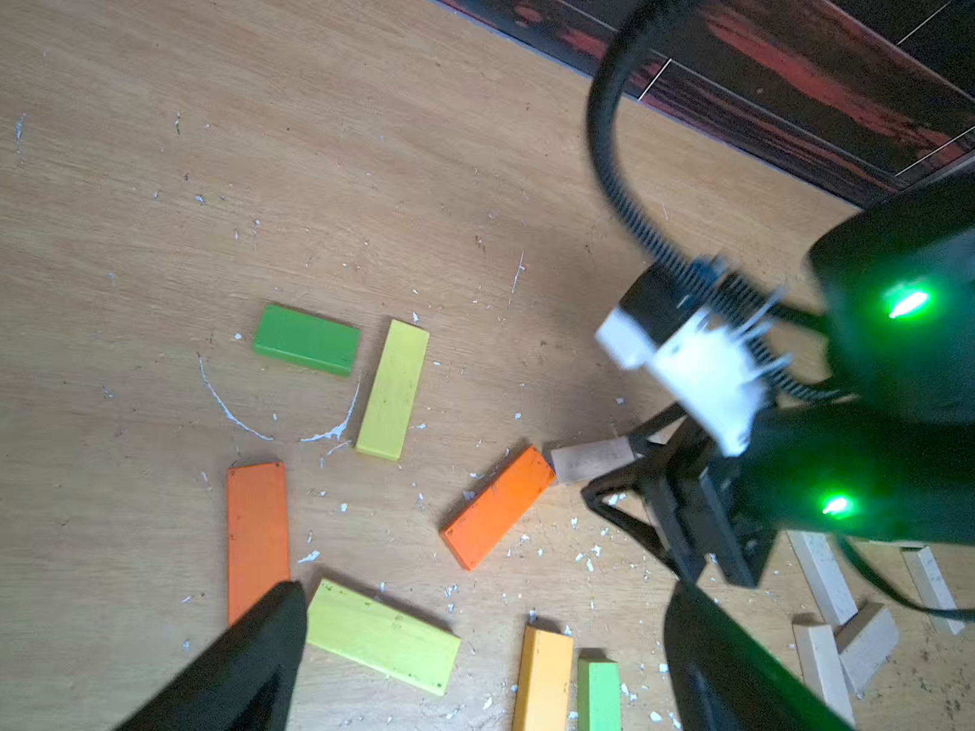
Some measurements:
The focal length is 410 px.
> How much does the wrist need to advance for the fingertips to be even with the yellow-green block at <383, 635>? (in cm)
Estimated 7.9 centimeters.
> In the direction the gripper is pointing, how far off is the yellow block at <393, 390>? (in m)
That'd be 0.179 meters.
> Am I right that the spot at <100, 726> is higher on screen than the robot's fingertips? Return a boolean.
False.
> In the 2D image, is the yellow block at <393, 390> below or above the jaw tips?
In the 2D image, the yellow block at <393, 390> is above the jaw tips.
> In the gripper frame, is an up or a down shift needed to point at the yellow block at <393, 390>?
You'd move down.
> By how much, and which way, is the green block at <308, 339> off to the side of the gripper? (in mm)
108 millimeters to the left.
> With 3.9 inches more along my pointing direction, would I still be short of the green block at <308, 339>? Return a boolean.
True
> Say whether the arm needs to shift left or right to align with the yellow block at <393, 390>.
Left, that's it.
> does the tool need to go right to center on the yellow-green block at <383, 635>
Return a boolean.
False
